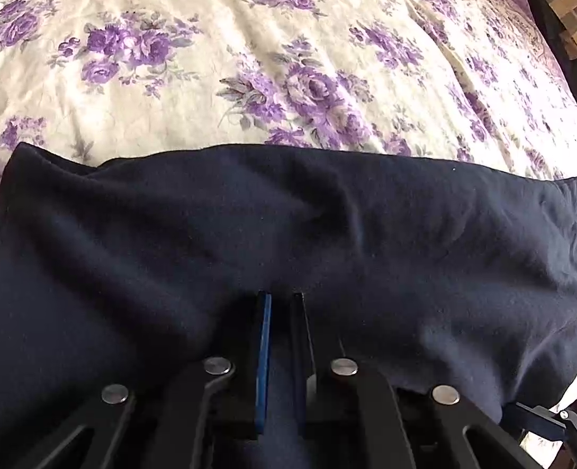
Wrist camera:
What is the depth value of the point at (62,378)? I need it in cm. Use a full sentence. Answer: Relative to the camera, the point at (62,378) sits at a depth of 7.6 centimeters.
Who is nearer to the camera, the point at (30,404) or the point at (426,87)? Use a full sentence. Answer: Of the two, the point at (30,404) and the point at (426,87), the one nearest the camera is the point at (30,404).
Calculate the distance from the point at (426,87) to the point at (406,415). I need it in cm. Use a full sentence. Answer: Taking depth into account, the point at (426,87) and the point at (406,415) are 19.2 centimeters apart.
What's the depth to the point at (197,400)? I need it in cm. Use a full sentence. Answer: From the viewpoint of this photo, the point at (197,400) is 6.5 centimeters away.
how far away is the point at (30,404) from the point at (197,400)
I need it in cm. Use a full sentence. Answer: The vector from the point at (197,400) to the point at (30,404) has a length of 6.3 centimeters.
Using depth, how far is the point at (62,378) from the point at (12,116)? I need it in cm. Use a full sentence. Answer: The actual distance between the point at (62,378) and the point at (12,116) is close to 10.2 centimeters.
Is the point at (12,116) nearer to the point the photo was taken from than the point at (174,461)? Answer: No
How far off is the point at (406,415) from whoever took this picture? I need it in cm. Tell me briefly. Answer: The depth of the point at (406,415) is 6.6 centimeters.
